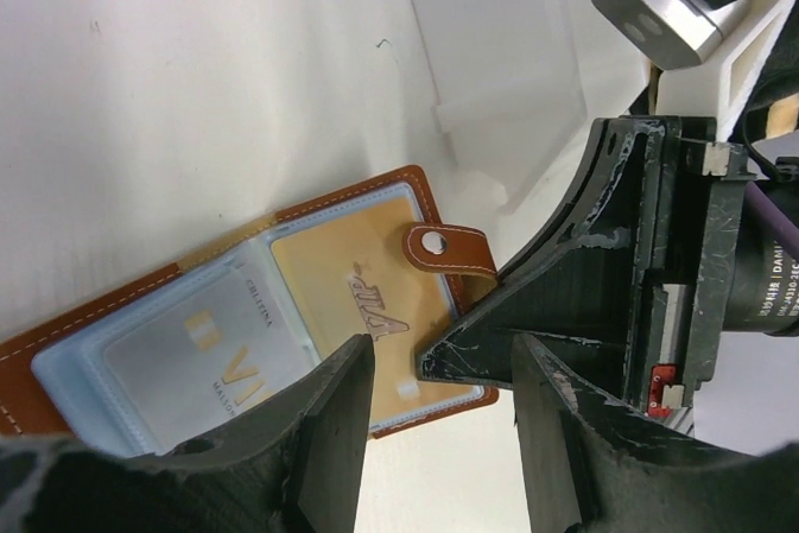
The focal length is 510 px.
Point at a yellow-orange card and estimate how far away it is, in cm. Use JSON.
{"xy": [361, 291], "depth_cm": 19.5}
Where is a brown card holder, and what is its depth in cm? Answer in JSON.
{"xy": [5, 388], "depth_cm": 12.7}
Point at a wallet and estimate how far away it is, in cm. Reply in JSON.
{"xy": [330, 270], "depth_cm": 19.2}
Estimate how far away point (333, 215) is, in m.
0.192
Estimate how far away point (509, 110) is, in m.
0.249
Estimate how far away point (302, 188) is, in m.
0.202
